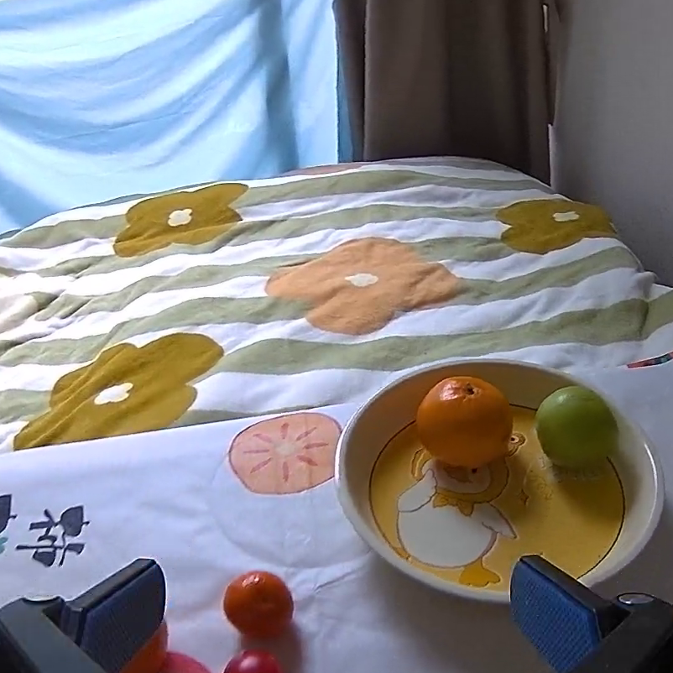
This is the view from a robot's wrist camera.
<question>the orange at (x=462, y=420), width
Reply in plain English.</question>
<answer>I'd estimate 6.0 cm.</answer>
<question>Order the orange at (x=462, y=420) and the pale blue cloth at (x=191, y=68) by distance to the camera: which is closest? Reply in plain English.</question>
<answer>It looks like the orange is nearer.</answer>
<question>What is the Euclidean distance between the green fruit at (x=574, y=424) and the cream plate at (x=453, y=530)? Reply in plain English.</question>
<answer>Looks like 9.9 cm.</answer>
